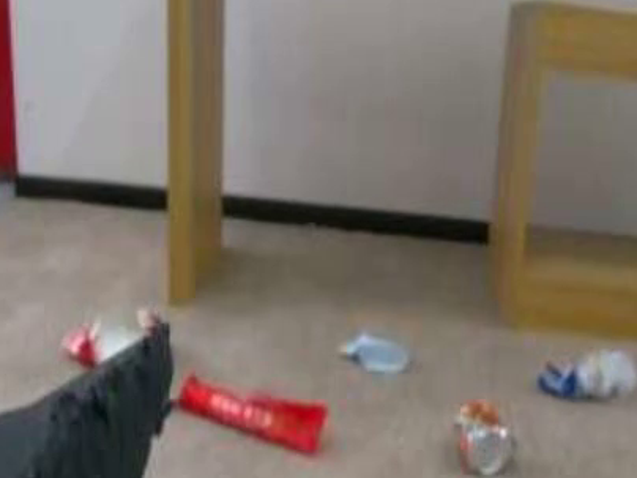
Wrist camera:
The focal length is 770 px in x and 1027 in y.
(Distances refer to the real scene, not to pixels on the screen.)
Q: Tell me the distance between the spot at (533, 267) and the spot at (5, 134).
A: ~151 centimeters
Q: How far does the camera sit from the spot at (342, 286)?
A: ~166 centimeters
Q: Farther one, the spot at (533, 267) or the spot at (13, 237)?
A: The spot at (13, 237)
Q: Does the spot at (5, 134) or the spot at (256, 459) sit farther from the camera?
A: The spot at (5, 134)
